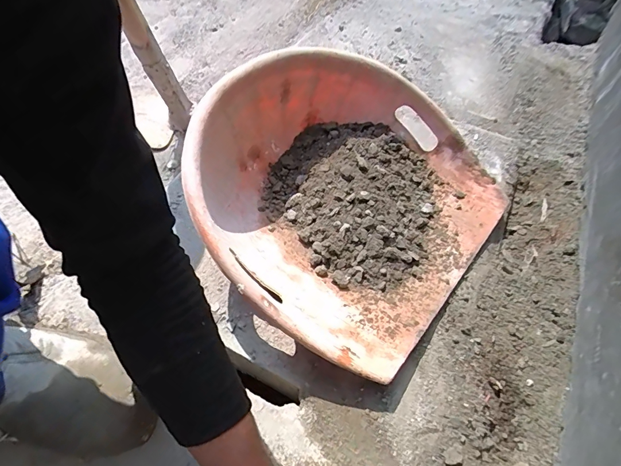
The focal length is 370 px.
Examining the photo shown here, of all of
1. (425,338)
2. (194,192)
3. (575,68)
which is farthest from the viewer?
(575,68)

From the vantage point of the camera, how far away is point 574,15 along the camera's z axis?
1328 mm

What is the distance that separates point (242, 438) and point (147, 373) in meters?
0.10

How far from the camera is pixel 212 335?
1.111ft

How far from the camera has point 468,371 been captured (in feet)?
1.53

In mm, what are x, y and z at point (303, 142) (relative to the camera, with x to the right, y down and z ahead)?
(-11, -155, 638)

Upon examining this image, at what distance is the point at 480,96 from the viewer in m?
0.77

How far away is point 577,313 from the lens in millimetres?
486

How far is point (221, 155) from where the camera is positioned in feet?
1.70

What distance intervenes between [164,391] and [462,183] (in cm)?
53.1

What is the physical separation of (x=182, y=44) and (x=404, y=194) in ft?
2.43

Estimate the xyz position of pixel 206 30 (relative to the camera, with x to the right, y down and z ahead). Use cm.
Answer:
(-27.8, -54.3, 100.6)

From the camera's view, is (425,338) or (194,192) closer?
(194,192)

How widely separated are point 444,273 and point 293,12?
0.90m

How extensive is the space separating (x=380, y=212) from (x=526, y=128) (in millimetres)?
446

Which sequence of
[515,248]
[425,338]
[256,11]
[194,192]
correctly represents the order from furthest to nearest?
[256,11], [515,248], [425,338], [194,192]

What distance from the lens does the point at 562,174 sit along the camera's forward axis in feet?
2.23

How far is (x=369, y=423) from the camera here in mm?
426

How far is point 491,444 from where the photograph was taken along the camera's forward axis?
0.42 meters

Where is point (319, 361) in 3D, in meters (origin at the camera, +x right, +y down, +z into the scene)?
(0.012, 0.158, 0.461)

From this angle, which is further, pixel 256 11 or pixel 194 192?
pixel 256 11

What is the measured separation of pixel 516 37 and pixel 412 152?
2.019 feet

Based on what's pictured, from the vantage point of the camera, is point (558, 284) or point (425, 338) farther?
point (558, 284)
